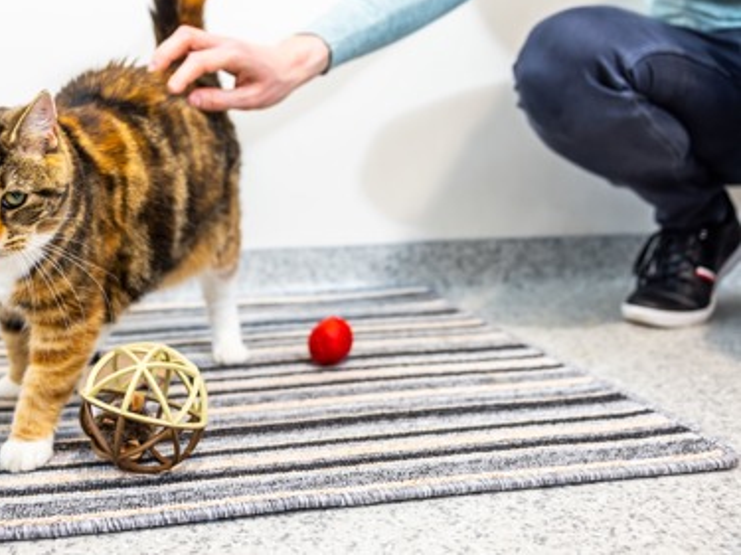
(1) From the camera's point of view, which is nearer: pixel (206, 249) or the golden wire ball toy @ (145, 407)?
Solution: the golden wire ball toy @ (145, 407)
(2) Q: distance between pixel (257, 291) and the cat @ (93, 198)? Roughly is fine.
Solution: 0.4 m
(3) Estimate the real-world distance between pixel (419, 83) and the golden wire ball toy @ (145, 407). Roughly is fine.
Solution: 0.5 m
